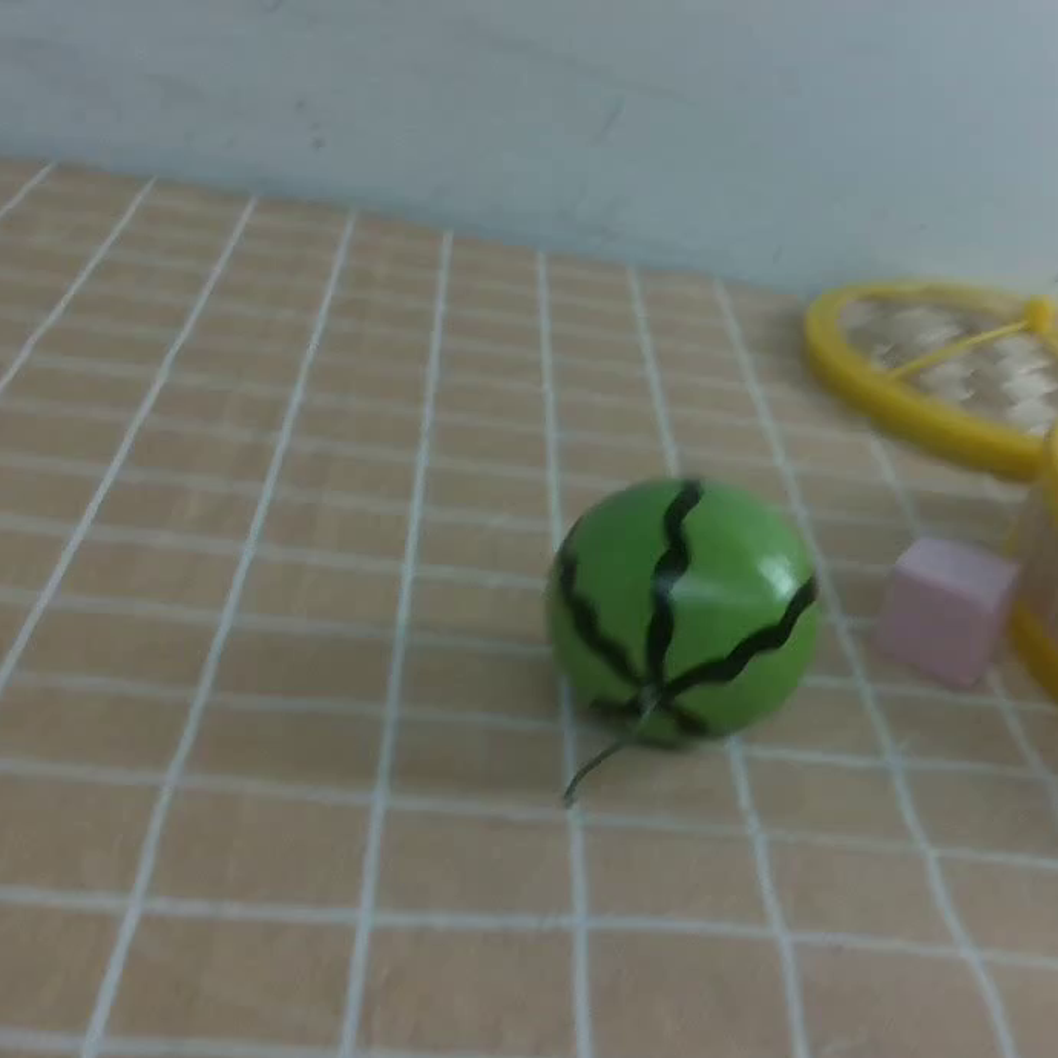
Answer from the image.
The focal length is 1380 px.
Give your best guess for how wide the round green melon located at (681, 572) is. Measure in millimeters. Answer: 72 mm
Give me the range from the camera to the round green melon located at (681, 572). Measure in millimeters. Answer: 347 mm
